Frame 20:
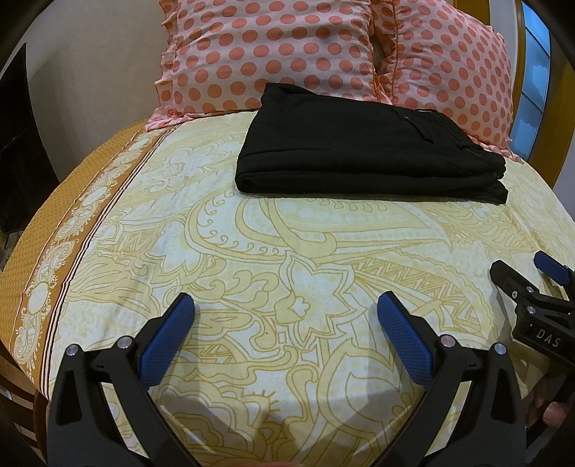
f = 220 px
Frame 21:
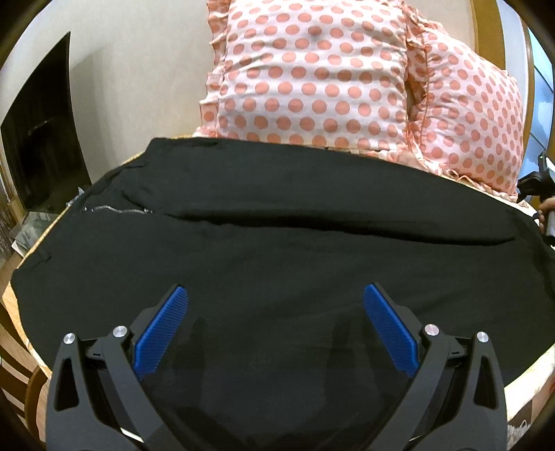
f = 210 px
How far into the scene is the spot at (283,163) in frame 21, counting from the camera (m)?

0.300 m

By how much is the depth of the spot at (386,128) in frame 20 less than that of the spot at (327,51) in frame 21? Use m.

0.074 m

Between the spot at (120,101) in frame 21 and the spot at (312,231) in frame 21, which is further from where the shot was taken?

the spot at (120,101) in frame 21

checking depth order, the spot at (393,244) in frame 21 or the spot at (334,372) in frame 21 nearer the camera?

the spot at (334,372) in frame 21

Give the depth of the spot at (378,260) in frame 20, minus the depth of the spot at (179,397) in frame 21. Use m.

0.045 m

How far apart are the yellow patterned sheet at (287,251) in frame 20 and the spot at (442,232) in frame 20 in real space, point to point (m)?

0.126 m

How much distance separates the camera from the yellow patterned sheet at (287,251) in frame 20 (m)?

0.135 m

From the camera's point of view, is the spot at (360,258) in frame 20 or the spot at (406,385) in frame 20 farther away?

the spot at (360,258) in frame 20

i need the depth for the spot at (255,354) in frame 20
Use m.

0.094 m

